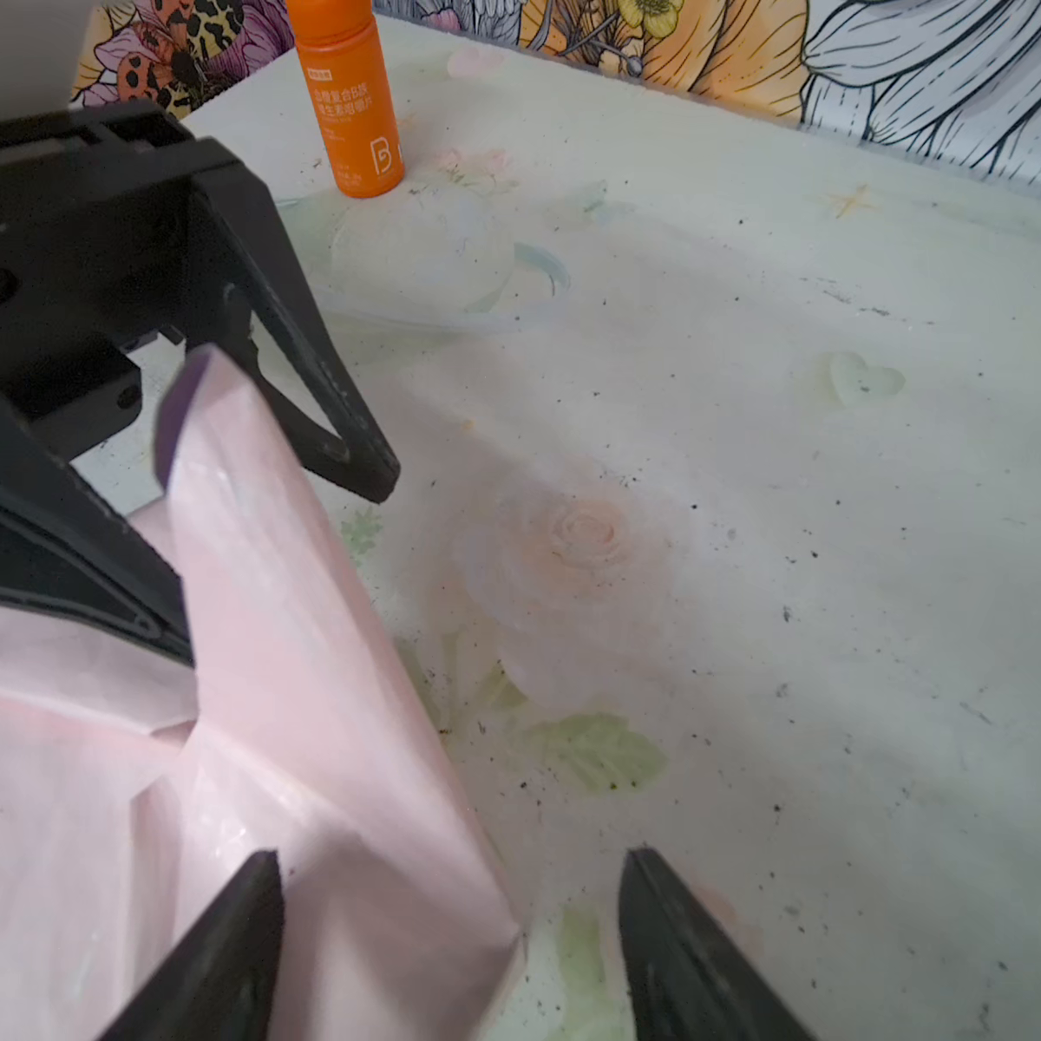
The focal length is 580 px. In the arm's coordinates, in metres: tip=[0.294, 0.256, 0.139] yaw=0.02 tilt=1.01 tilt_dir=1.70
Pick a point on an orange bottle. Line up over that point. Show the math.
Orange bottle: pixel (351, 109)
Spot straight below the gripper: (445, 884)
Gap right in the picture ≈ -0.074 m
Gap up in the picture ≈ 0.421 m
Picture right, in the arm's axes = (cos(yaw), sin(yaw)) = (cos(0.02), sin(0.02)) = (1.000, 0.020)
Picture up, in the arm's axes = (-sin(yaw), cos(yaw)) = (-0.020, 1.000)
Move = gap right × picture right + gap up × picture up = -0.074 × (1.000, 0.020) + 0.421 × (-0.020, 1.000) = (-0.082, 0.420) m
Target = tip + move = (0.294, 0.256) + (-0.082, 0.420) = (0.212, 0.676) m
Length of the move = √((-0.082)² + 0.420²) = 0.428 m
Lined up before moving (within 0.02 m)? 0.428 ≥ 0.02, so no
